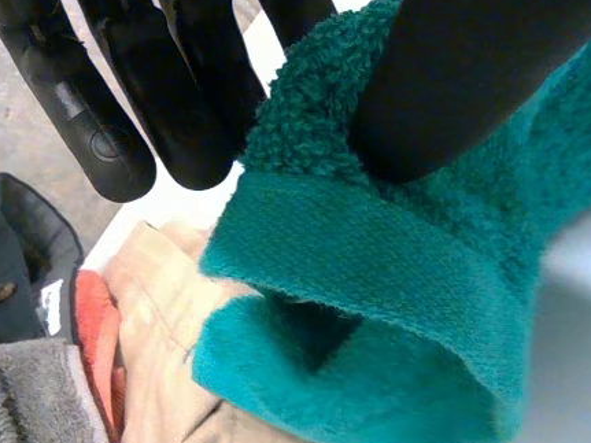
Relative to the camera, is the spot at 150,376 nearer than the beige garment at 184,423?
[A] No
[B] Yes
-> A
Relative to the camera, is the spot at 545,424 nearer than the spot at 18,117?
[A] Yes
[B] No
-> A
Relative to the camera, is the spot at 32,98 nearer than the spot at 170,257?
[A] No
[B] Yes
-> A
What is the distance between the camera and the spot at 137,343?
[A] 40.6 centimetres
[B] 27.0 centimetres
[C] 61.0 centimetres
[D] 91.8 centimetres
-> B
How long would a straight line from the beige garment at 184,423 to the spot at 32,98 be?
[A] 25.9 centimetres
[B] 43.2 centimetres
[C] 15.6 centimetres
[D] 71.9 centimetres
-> B
